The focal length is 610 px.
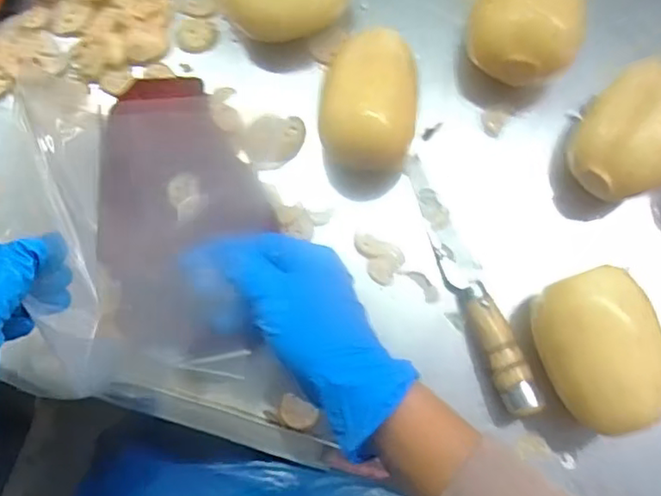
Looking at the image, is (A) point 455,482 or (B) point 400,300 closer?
(A) point 455,482

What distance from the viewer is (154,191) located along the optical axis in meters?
0.433

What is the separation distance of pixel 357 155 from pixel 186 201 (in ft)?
0.415

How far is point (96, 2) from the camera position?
51.1cm

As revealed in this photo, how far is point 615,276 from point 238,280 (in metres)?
0.240

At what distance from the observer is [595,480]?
0.426 metres

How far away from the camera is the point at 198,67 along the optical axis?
0.503 m

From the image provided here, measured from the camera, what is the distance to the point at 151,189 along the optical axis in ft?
1.420

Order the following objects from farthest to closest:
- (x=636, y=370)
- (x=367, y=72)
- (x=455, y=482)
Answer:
(x=367, y=72) → (x=636, y=370) → (x=455, y=482)

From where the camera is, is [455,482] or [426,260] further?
[426,260]

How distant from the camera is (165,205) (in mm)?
432

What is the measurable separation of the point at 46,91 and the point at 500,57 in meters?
0.356

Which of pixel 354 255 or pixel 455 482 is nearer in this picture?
pixel 455 482

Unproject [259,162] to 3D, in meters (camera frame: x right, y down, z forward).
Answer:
(-0.056, -0.068, 0.481)

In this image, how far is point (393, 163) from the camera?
1.473 ft

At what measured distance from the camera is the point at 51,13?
51.1 centimetres

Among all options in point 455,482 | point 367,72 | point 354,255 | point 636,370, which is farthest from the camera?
point 354,255

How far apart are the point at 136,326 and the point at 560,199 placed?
345 mm

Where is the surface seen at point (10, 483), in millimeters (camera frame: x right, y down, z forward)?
(-637, 469, 1214)

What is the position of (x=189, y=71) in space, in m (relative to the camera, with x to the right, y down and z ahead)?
(-0.117, -0.147, 0.504)

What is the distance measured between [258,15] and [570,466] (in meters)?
0.395

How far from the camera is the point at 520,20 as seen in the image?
425mm

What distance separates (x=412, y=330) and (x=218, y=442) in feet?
0.531
